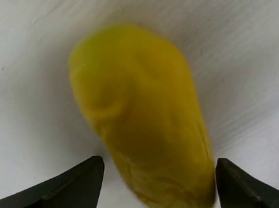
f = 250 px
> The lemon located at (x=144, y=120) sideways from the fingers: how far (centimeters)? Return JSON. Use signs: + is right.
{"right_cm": -0.4}
